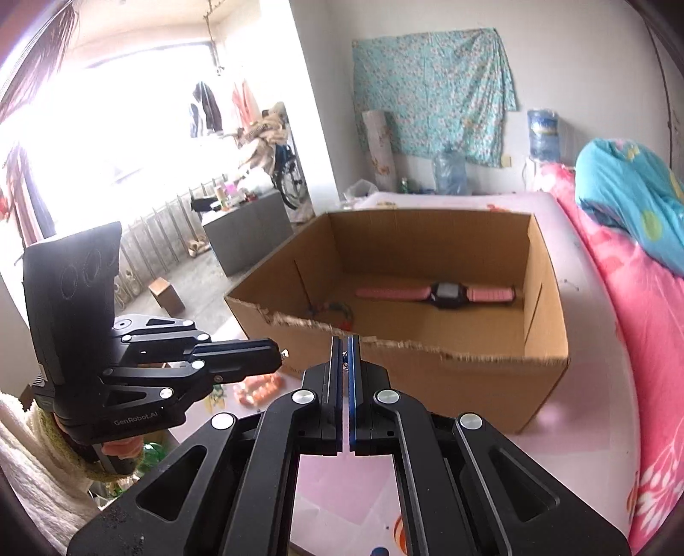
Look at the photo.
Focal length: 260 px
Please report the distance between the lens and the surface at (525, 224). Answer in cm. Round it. 25 cm.
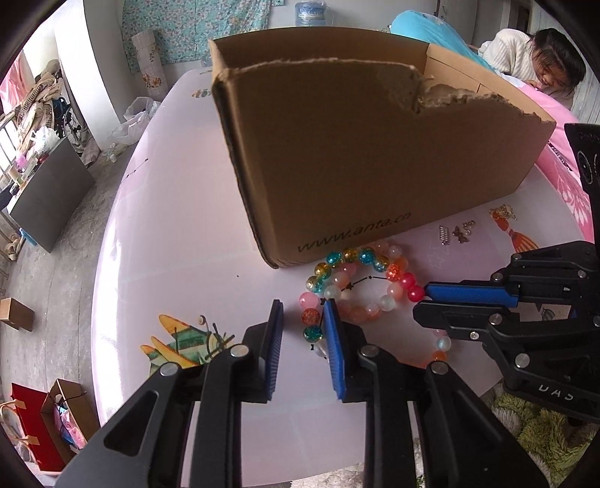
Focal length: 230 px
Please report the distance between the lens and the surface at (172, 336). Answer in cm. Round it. 12 cm.
